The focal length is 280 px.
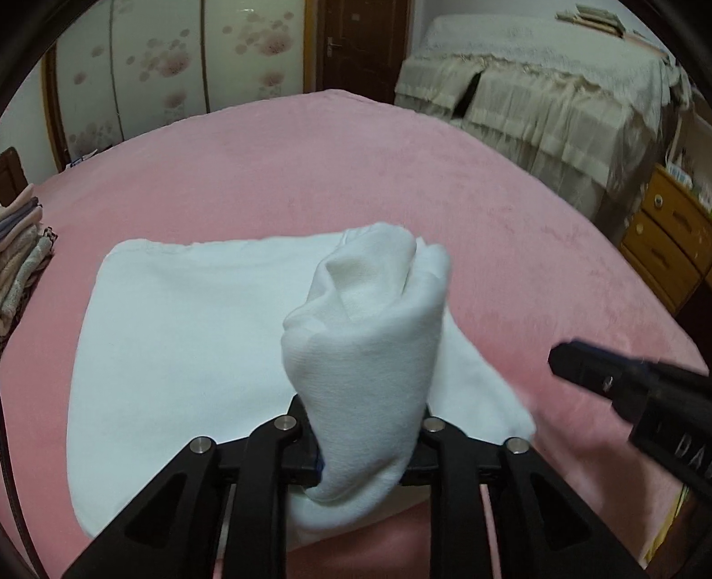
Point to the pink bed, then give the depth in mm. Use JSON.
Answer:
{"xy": [356, 175], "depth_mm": 384}

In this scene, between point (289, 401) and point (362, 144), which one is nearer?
point (289, 401)

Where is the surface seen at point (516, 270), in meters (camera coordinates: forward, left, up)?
(0.257, -0.167, 0.022)

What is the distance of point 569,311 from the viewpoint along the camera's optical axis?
0.223 m

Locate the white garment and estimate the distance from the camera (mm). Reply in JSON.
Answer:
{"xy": [184, 338], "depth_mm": 139}

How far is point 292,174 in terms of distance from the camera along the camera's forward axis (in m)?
0.390

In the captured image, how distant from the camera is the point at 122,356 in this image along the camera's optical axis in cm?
12.5

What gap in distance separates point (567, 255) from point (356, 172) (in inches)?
12.66

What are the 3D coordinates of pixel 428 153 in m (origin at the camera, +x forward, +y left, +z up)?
(0.458, -0.133, 0.251)

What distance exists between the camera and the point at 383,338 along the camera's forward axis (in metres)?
0.073

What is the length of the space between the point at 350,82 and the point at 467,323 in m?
2.790

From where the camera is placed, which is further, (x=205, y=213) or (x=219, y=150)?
(x=219, y=150)

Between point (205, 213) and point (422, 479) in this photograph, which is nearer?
point (422, 479)

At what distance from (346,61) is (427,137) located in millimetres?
2322

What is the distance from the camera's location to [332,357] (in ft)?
0.235

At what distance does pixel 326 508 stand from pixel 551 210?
49.1 cm

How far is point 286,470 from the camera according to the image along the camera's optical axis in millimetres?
64

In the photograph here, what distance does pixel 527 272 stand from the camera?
0.256m

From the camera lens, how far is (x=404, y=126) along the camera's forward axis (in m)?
0.587
